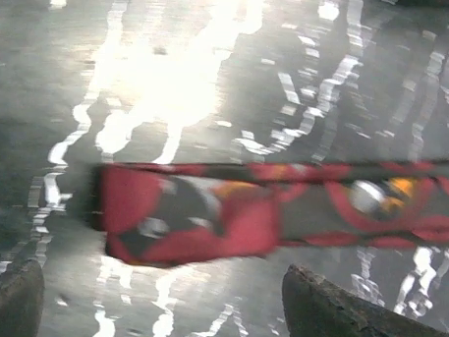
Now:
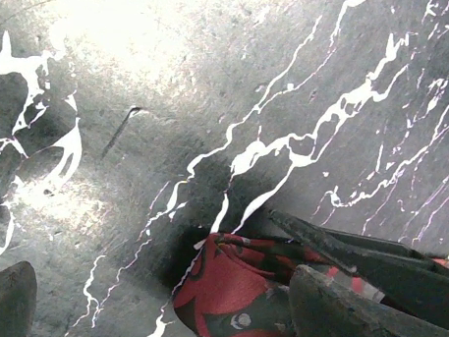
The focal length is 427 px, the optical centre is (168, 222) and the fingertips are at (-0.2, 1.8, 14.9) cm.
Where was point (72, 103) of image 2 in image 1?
out of view
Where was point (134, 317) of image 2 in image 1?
[71, 318]
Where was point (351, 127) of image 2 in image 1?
[231, 68]
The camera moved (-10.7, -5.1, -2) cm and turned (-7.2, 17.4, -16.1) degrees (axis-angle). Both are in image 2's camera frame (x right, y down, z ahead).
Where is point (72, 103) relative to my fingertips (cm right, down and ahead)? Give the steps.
Same point in image 1: out of view, so can't triangulate
Depth: about 15.9 cm
Right of the camera = (x - centre x) * depth / focal length = (72 - 168) * 15.9 / 427 = -3.6 cm
Down from the camera = (y - centre y) * depth / focal length = (103 - 222) * 15.9 / 427 = -4.4 cm
Offset = (right, down, depth) - fingertips = (-3.6, -4.4, 15.9) - (-0.2, 1.8, 14.9) = (-3.4, -6.2, 1.0) cm
Between the fingers? no
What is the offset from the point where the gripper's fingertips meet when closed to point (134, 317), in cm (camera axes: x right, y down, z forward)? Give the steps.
Same point in image 1: (71, 318)
Lens distortion: small
With the camera's turn undone = (71, 318) rotated by (7.2, -17.4, 16.1) degrees = (-95, 219)
Parallax in x = -95 - 134 = -229 px
Pixels from centre = -95 - 168 = -263 px
Depth = (focal length * move right - pixels from centre * move ahead) / parallax = (427 * (-10.7) - (-263) * (-2)) / (-229) = (-4568.9 - 526) / (-229) = -5094.9 / (-229) = 22.2 cm
Right of the camera = (x - centre x) * depth / focal length = (134 - 168) * 22.2 / 427 = -1.8 cm
Down from the camera = (y - centre y) * depth / focal length = (317 - 222) * 22.2 / 427 = 4.9 cm
Offset = (right, down, depth) - fingertips = (-1.8, 4.9, 22.2) - (-0.2, 1.8, 14.9) = (-1.6, 3.1, 7.3) cm
Between the fingers? no
